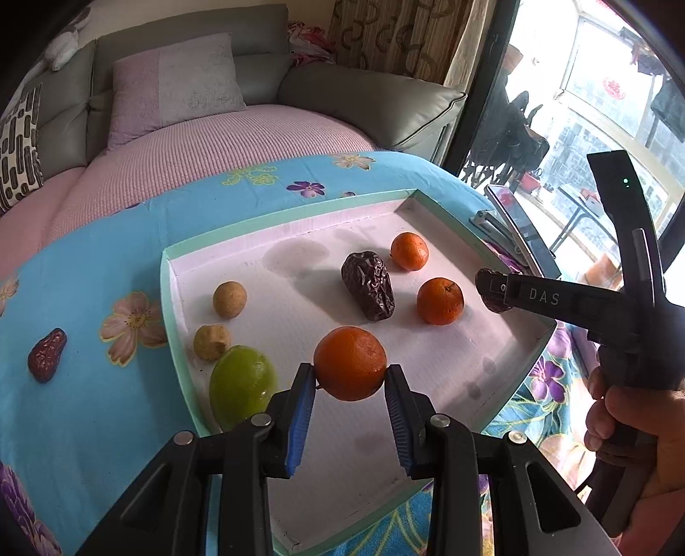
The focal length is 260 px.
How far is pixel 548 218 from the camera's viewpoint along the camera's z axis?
40.58 inches

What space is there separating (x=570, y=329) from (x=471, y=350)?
6.93 inches

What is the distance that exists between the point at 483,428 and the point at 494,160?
1399 millimetres

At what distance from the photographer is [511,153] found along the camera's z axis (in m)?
0.899

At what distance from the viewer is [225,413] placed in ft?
0.379

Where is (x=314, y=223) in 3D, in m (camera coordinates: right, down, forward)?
(-0.033, -0.077, 0.251)

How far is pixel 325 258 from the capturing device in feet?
0.767

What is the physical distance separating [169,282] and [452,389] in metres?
0.228

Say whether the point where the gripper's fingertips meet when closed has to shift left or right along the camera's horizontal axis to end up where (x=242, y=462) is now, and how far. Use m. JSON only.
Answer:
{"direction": "left", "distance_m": 0.027}

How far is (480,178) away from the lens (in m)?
1.144

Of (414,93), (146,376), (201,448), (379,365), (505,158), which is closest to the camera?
(201,448)

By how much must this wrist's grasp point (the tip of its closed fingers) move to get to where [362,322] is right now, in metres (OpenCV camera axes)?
(0.012, -0.019, 0.068)

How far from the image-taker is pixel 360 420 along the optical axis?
15.3 centimetres

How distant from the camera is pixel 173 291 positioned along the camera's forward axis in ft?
0.570

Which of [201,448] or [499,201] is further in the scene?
[499,201]

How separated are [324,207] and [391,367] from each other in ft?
0.611

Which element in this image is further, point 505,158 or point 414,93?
point 505,158

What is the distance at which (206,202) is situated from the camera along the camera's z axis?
0.265 meters

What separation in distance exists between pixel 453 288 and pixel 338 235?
0.412ft

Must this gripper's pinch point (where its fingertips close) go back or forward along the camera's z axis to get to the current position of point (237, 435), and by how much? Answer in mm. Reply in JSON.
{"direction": "back", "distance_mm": 64}

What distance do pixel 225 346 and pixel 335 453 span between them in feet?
0.310

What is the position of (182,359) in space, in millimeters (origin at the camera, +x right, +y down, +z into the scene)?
(-101, 35, 136)

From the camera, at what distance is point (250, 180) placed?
0.306 m

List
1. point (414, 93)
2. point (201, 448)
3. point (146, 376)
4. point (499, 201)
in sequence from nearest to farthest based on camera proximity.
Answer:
point (201, 448) → point (146, 376) → point (499, 201) → point (414, 93)

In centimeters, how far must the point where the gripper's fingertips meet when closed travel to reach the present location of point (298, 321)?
7.2

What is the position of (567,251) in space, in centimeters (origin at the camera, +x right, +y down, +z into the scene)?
(115.1, -26.2, 99.8)

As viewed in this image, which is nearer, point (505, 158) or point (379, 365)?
point (379, 365)
